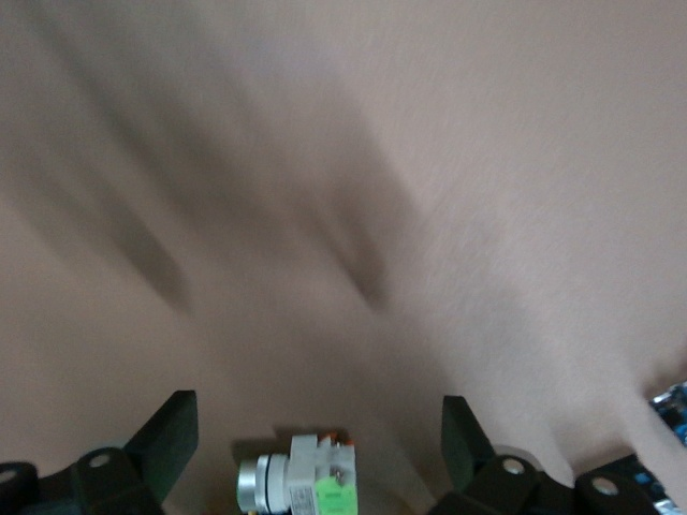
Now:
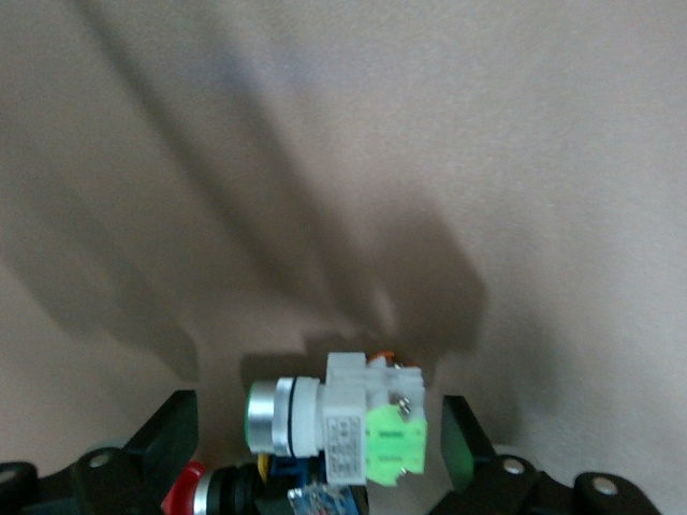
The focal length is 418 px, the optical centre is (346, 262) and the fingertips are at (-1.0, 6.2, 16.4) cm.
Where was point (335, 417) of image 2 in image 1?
[294, 487]
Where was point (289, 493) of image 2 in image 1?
out of view
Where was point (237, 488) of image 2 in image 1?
out of view
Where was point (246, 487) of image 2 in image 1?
out of view
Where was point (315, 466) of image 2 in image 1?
out of view
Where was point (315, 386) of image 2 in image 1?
[283, 463]
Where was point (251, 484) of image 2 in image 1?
out of view
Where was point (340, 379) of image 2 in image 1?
[299, 458]
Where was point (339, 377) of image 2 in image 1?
[298, 456]
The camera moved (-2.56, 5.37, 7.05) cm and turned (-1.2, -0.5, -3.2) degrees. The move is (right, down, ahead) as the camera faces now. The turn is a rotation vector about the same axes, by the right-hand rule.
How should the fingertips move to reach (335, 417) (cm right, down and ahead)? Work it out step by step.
Same point in image 1: (294, 487)
Lens distortion: small
Without the rotation = (294, 487) rotated by (1.2, 0.5, 3.2) degrees = (286, 472)
Parallax in y = 472 − 417 = 55 px
Pixels from centre = 472 − 262 = 210 px
Depth = (focal length × move down − pixels from centre × move ahead) / parallax = (418 × 5.37 − 210 × 7.05) / 55 = (2244.66 − 1480.5) / 55 = 764.16 / 55 = 13.9 cm
Right of the camera = (x − centre x) × depth / focal length = (335 − 346) × 13.9 / 418 = -0.4 cm
Down from the camera = (y − centre y) × depth / focal length = (417 − 262) × 13.9 / 418 = 5.2 cm
Offset = (right, down, depth) − fingertips = (-0.4, 5.2, 13.9) − (-1.0, 6.2, 16.4) = (0.6, -1.0, -2.5) cm
Between the fingers? maybe
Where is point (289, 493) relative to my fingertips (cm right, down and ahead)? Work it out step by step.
Same point in image 1: out of view, so can't triangulate
Estimated depth ≈ 15.2 cm
Right of the camera = (x − centre x) × depth / focal length = (289 − 346) × 15.2 / 418 = -2.1 cm
Down from the camera = (y − centre y) × depth / focal length = (493 − 262) × 15.2 / 418 = 8.4 cm
Offset = (right, down, depth) − fingertips = (-2.1, 8.4, 15.2) − (-1.0, 6.2, 16.4) = (-1.1, 2.2, -1.2) cm
Between the fingers? no
